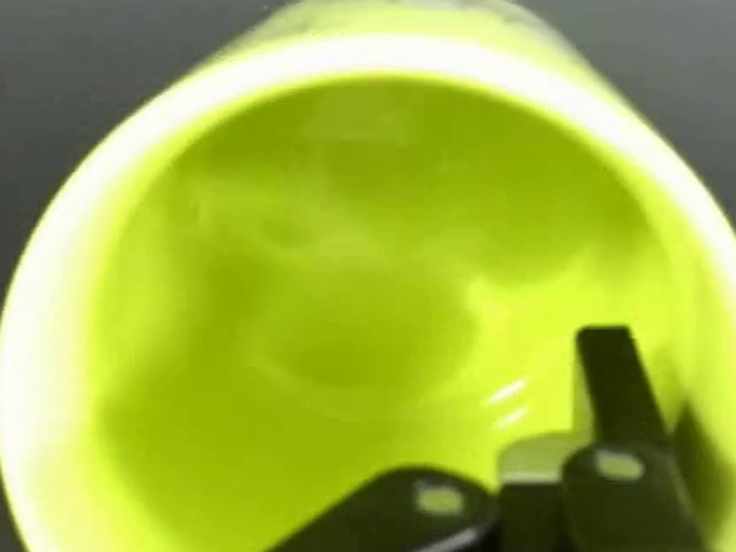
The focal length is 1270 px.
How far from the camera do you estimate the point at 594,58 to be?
22.0cm

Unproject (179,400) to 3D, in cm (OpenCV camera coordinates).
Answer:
(-2.8, 1.8, 19.2)

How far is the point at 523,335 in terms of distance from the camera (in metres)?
0.221

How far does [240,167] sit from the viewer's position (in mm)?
215

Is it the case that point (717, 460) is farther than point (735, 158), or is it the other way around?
point (735, 158)

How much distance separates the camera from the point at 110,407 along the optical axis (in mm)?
171

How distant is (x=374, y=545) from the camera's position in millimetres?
114

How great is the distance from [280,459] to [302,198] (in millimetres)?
45

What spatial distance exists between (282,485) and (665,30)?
0.101m

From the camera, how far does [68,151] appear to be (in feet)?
0.759

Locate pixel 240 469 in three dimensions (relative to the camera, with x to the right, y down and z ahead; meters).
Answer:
(-0.019, 0.029, 0.195)

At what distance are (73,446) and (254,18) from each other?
0.092 meters

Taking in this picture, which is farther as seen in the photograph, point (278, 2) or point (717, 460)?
point (278, 2)

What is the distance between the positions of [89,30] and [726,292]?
13.1cm

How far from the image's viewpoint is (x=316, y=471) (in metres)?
0.205

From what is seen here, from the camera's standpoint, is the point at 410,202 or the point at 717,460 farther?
the point at 410,202

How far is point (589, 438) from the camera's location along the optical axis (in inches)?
5.57

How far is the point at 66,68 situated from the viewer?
0.227 meters

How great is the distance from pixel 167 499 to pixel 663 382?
7.0 cm

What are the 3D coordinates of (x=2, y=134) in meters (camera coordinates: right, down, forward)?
(-0.064, -0.025, 0.231)

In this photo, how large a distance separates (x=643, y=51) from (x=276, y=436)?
0.299ft
